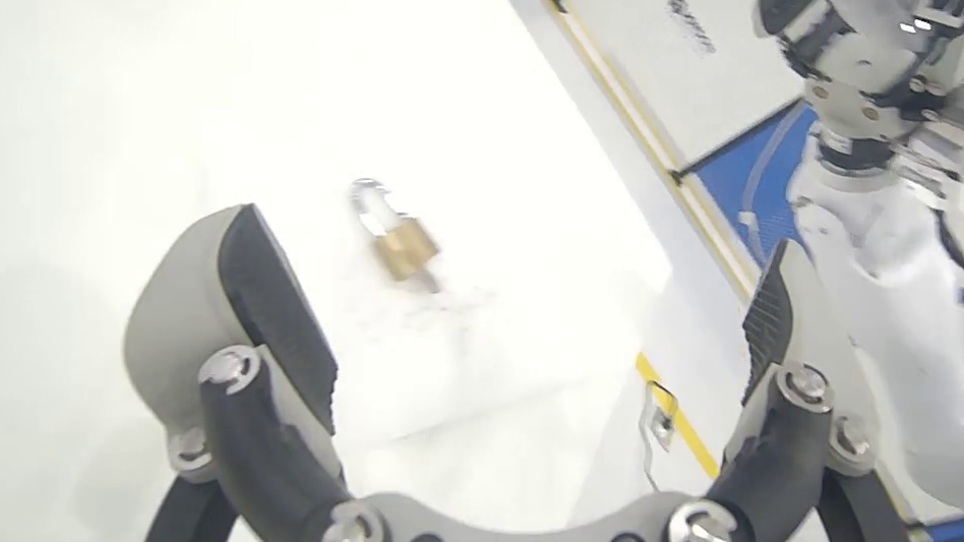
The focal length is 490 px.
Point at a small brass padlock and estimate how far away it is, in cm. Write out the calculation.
Location: (403, 245)
Endpoints: (357, 180), (435, 291)
Apparent span = sqrt((435 - 357)**2 + (291 - 180)**2) = 136 px
Real span ~ 9.8 cm
Depth = focal length * real span / apparent span = 490 * 9.8 / 136 = 35.3 cm
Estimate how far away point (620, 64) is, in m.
3.247
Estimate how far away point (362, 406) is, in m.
0.276
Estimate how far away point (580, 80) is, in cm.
298.7
